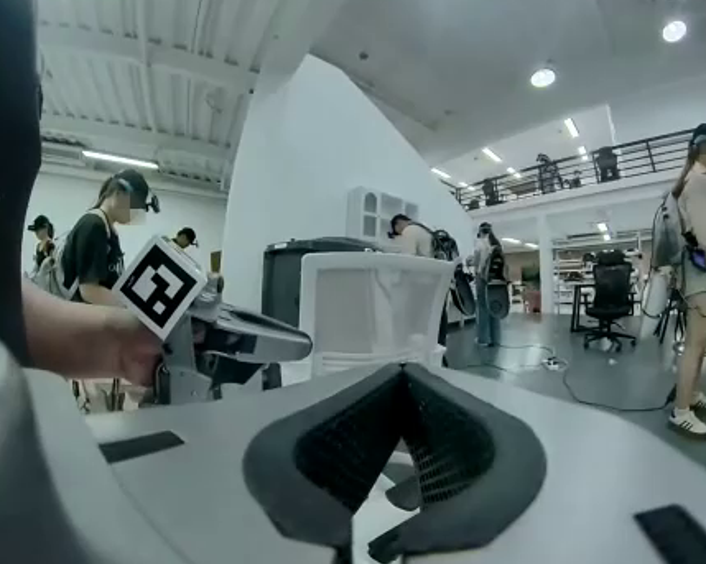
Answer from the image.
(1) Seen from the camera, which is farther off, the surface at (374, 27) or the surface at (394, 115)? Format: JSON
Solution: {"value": "surface at (394, 115)"}
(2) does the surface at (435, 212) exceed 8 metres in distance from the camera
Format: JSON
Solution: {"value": false}
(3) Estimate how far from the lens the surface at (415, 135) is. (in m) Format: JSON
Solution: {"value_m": 5.31}
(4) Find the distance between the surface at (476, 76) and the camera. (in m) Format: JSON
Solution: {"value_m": 3.50}
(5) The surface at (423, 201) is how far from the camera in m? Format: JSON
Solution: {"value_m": 3.52}
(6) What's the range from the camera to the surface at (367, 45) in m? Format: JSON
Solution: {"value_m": 3.44}
